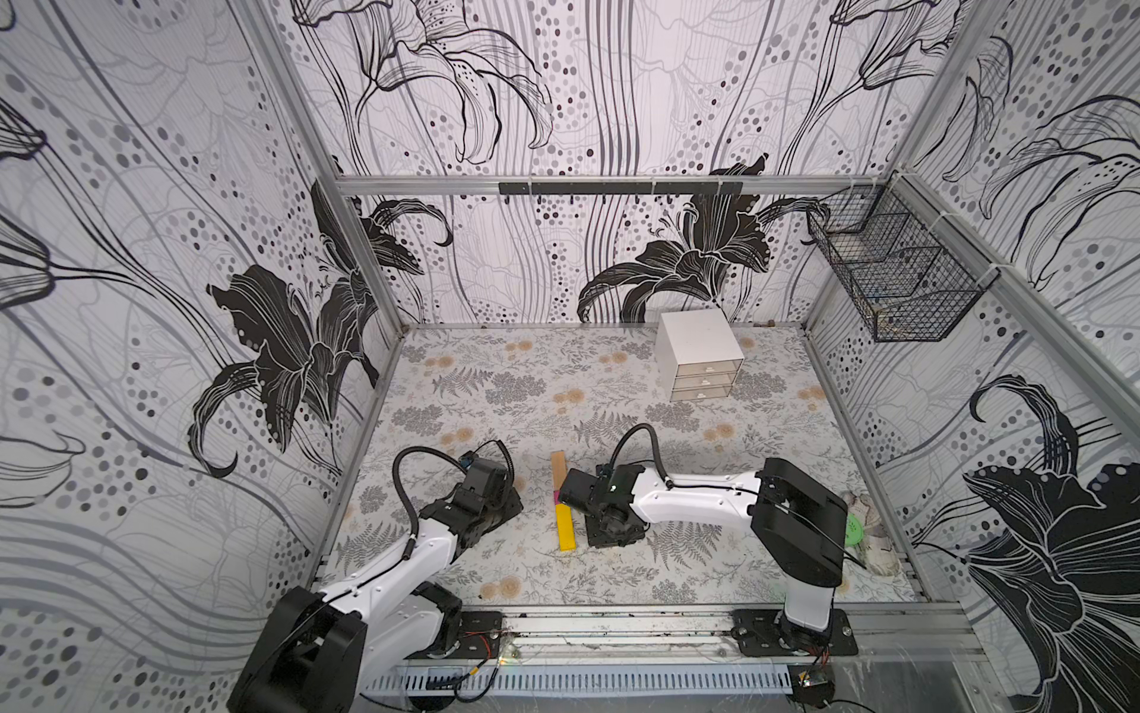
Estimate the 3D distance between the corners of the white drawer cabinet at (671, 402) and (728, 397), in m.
0.15
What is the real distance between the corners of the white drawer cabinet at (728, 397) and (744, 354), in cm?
14.3
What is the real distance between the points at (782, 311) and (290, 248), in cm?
120.3
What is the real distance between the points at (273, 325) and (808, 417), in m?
1.15
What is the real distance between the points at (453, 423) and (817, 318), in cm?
102.5
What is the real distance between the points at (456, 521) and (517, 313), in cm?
73.1
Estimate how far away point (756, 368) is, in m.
1.14
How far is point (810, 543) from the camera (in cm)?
46.4
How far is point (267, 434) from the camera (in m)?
0.77
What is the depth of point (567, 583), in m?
0.81
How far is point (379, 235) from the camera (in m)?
1.05
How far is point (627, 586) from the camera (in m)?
0.81
